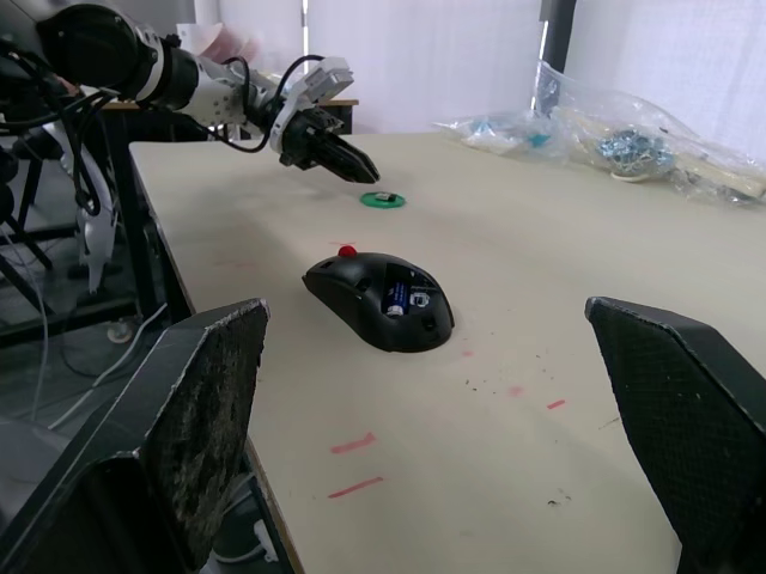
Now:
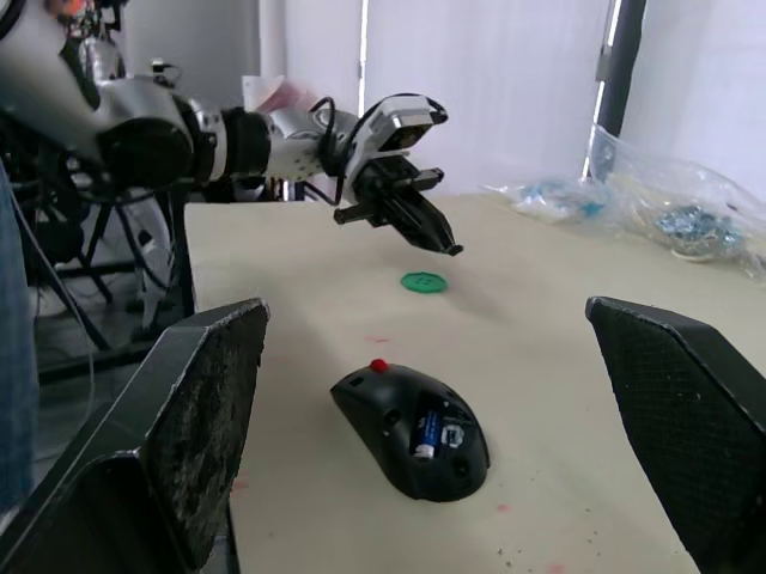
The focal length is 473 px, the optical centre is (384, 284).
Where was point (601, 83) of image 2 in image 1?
[545, 22]
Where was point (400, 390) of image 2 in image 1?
[369, 265]
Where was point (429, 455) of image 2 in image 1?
[399, 312]
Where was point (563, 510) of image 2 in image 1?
[520, 353]
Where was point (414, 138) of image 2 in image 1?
moved
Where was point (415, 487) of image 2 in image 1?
[388, 341]
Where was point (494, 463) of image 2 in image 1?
[458, 324]
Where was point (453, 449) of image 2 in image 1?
[420, 308]
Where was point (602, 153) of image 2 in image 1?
[547, 88]
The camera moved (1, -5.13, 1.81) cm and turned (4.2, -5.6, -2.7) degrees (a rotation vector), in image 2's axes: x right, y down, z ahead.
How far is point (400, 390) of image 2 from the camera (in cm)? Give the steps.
Same point in image 1: (369, 265)
Lens distortion: small
With the camera's turn undone = (369, 265) rotated by (-4.2, 5.6, 2.7) degrees = (415, 300)
Shift in y = 300 - 390 = -90 px
Pixels from centre = 300 - 284 = 16 px
Depth = (focal length * move down - pixels from centre * move ahead) / shift = (473 * (-5.13) - 16 * 1.81) / (-90) = (-2426.49 - 28.96) / (-90) = -2455.45 / (-90) = 27.3 cm
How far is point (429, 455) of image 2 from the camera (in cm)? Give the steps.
Same point in image 1: (399, 312)
Lens distortion: small
With the camera's turn undone = (399, 312) rotated by (-4.2, 5.6, 2.7) degrees = (444, 349)
Shift in y = 349 - 455 = -106 px
Pixels from centre = 349 - 284 = 65 px
Depth = (focal length * move down - pixels from centre * move ahead) / shift = (473 * (-5.13) - 65 * 1.81) / (-106) = (-2426.49 - 117.65) / (-106) = -2544.14 / (-106) = 24.0 cm
